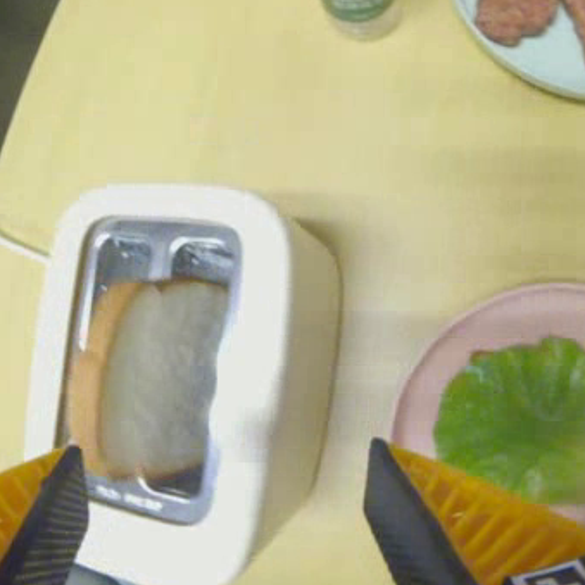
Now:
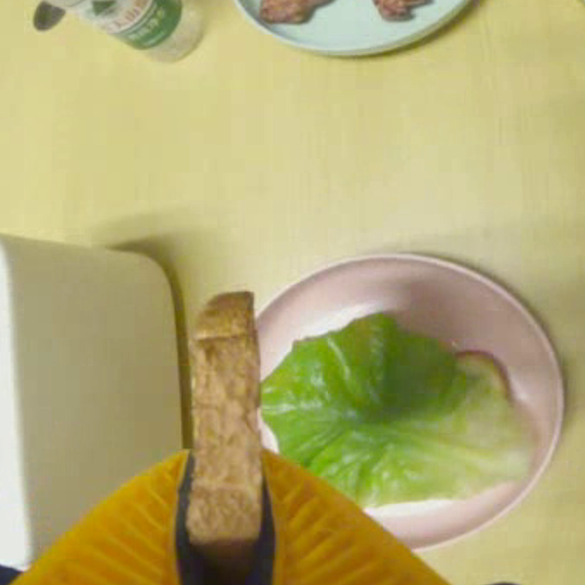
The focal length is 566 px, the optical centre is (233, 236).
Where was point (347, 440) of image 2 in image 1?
[508, 446]
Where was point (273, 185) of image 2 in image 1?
[458, 195]
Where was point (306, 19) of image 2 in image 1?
[515, 45]
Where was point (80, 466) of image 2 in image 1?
[282, 473]
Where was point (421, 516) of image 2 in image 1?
hidden
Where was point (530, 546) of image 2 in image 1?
out of view
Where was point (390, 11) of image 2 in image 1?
out of view
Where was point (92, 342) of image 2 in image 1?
[310, 333]
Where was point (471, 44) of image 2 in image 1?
out of view
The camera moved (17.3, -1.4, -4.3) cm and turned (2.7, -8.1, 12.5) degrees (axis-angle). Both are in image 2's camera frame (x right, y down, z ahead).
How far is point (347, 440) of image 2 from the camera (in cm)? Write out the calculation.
Same point in image 1: (508, 446)
Lens distortion: too large to triangulate
Depth by eye ≈ 31.6 cm
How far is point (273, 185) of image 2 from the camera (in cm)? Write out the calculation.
Same point in image 1: (458, 195)
Lens distortion: too large to triangulate
Depth by eye ≈ 39.8 cm
